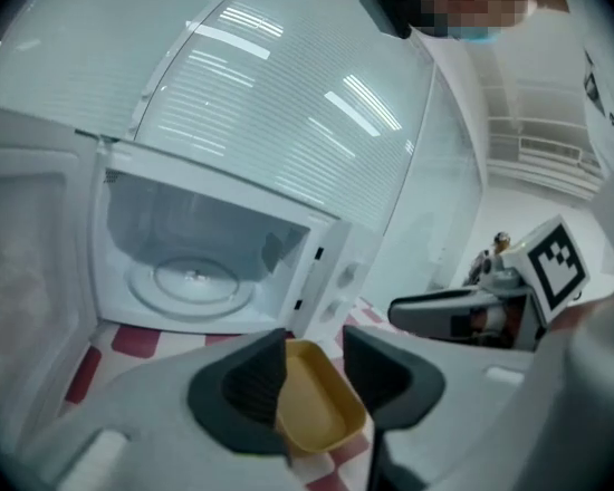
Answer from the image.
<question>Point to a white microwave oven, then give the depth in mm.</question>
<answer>column 324, row 275, 276 millimetres</answer>
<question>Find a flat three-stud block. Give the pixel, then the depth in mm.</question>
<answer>I don't see a flat three-stud block.</answer>
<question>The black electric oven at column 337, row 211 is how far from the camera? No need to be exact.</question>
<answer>I can't answer that: there isn't a black electric oven in the photo.</answer>
